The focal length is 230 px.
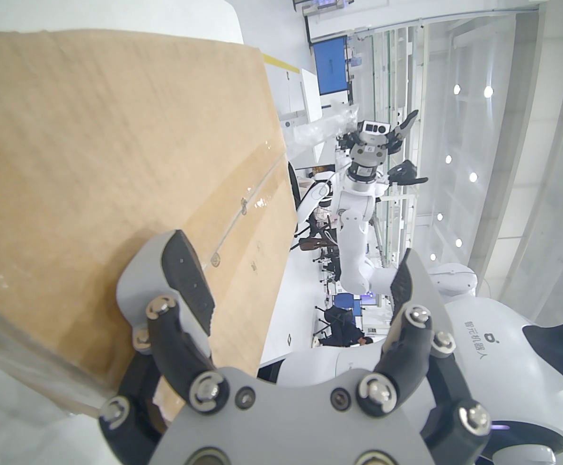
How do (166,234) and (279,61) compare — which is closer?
(166,234)

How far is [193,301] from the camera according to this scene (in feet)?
0.31

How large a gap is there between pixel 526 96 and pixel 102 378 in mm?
5905

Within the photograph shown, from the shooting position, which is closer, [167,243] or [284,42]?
[167,243]

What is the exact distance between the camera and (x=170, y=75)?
121mm

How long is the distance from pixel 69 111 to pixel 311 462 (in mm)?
122

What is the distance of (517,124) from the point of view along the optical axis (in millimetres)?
3671

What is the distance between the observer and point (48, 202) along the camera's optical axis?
0.224 feet

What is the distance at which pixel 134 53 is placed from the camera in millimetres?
100

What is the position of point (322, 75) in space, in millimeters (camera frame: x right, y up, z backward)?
(1026, 3982, -5688)

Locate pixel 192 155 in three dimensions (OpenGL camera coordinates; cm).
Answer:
(-5.2, 4.5, -13.6)

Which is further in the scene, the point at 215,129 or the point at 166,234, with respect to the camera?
the point at 215,129

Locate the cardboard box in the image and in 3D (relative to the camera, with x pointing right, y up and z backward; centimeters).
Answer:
(102, 155), at (-6.7, 2.9, -8.5)

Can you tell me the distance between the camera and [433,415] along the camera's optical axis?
0.204 feet

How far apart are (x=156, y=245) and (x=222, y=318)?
8.8 cm

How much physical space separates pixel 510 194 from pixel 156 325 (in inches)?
241.32

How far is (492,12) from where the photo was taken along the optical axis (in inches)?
128.26

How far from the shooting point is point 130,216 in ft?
0.31
